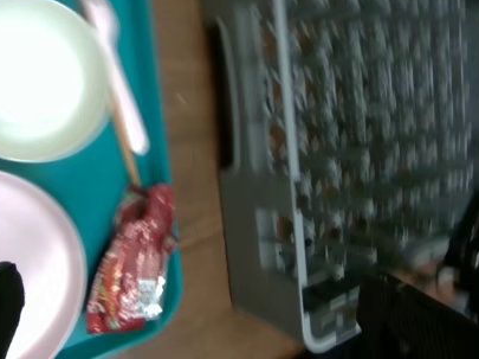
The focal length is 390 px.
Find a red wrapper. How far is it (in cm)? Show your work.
Position in the image: (131, 276)
Edges: (119, 332), (150, 188)
Size in pixels = √((150 − 119)² + (332 − 188)²) = 147 px
Physical size ≈ 12.9 cm
Distance = focal length × physical size / size in pixels = 390 × 12.9 / 147 = 34.2 cm
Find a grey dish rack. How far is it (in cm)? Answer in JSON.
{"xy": [368, 21], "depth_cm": 49.7}
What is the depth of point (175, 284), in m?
0.375
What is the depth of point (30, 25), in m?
0.297
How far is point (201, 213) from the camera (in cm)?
40.7
